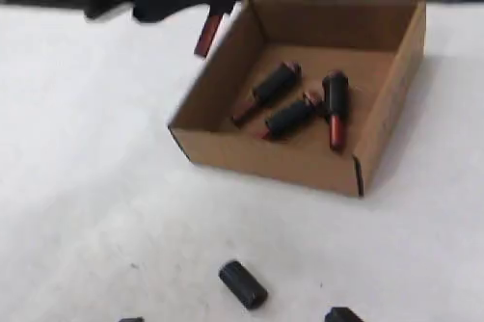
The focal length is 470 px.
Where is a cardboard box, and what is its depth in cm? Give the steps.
Location: (374, 42)
Endpoints: (208, 62), (402, 103)
Size in the image = sqrt((402 - 208)**2 + (103 - 62)**2) = 198 px
Physical size ~ 15.8 cm
Depth = focal length * physical size / size in the image = 470 * 15.8 / 198 = 37.5 cm
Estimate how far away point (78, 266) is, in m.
0.380
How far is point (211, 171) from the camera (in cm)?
39.0
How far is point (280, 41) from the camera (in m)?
0.453
